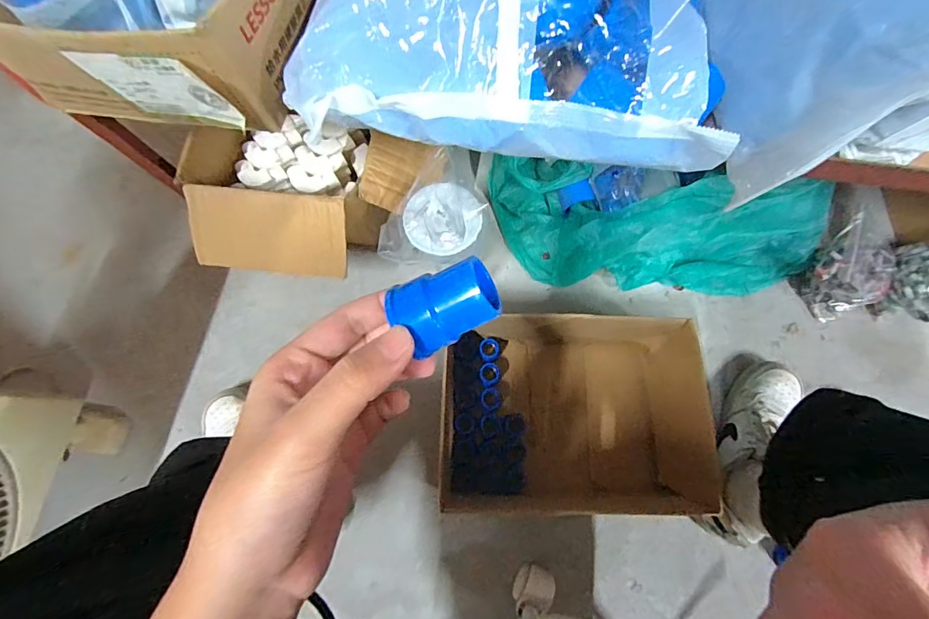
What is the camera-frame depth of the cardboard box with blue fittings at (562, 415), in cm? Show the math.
Edge pixels: (441, 415), (713, 415)
True size parallel to the image plane: about 34.4 cm
Apparent size = 713 - 441 = 272 px
Focal length: about 440 px
Depth = focal length * true size / apparent size = 440 * 34.4 / 272 = 55.6 cm
